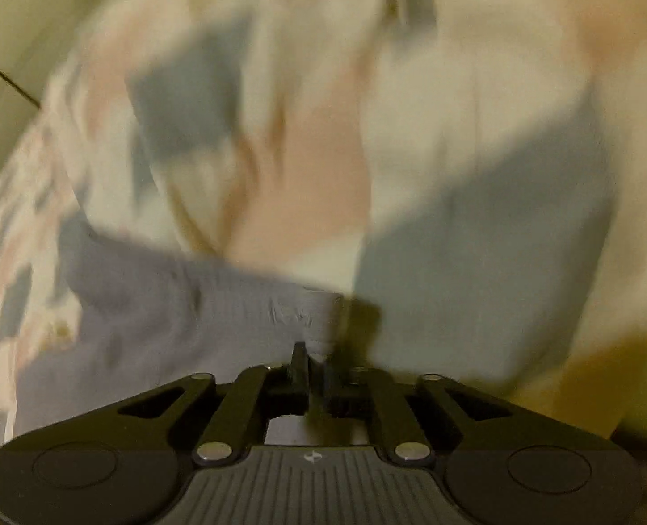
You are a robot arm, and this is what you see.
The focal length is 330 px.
Operator: From this vantage point, how far off is pixel (239, 106)? Spell it out.
Robot: Twenty-two centimetres.
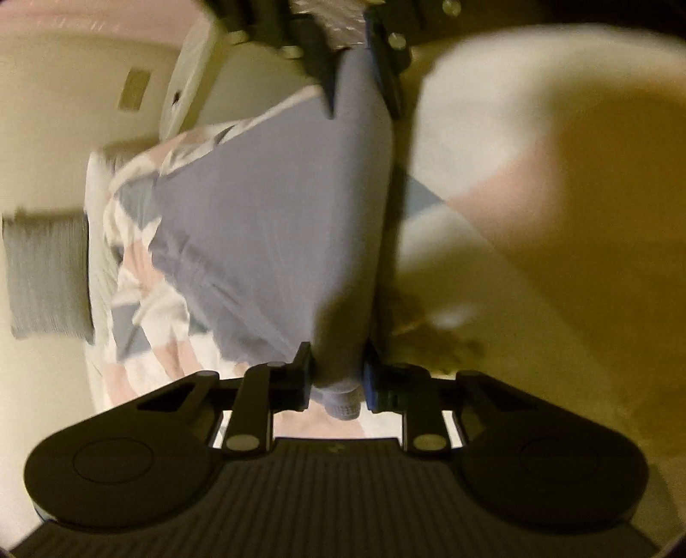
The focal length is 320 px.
Operator: From this vantage point, how far off is pixel (126, 287)? Spell it out.
Robot: Forty-nine centimetres.
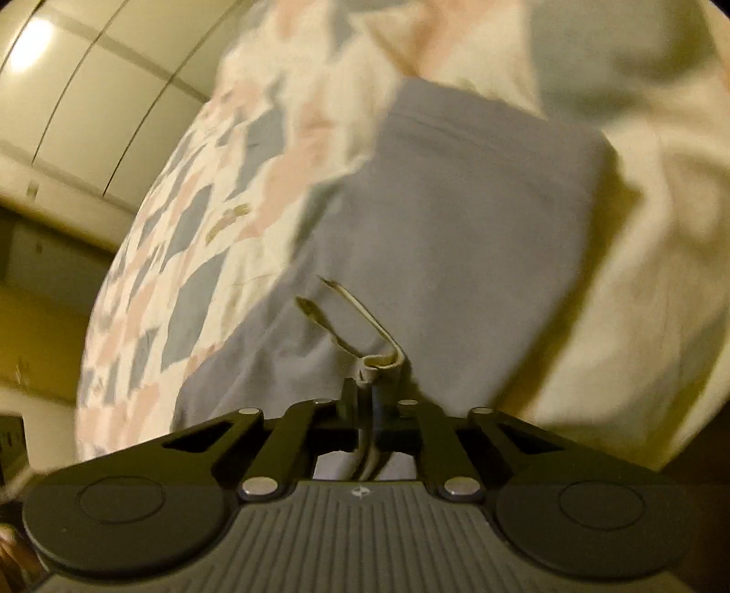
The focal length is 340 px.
Operator: From this vantage point, how far off is pixel (558, 331)? Spell it out.
Robot: Thirteen centimetres.
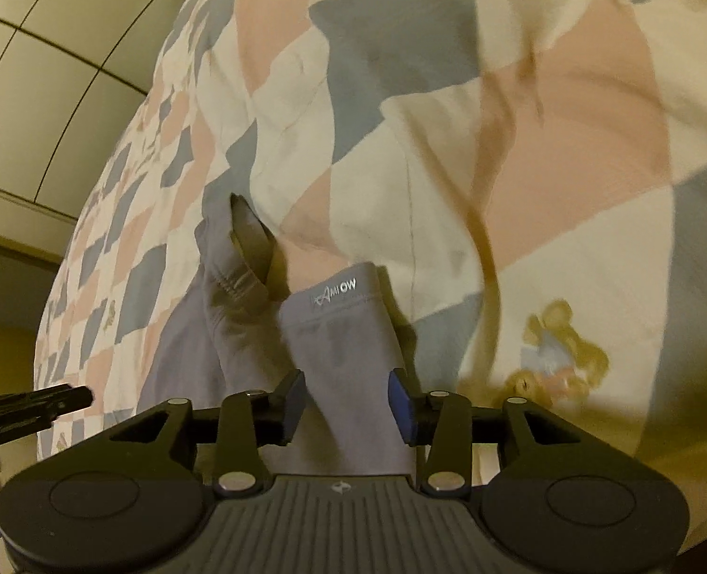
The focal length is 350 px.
Operator: From this vantage point, how far off is pixel (49, 369)? Spell it out.
Robot: Eighty-four centimetres.
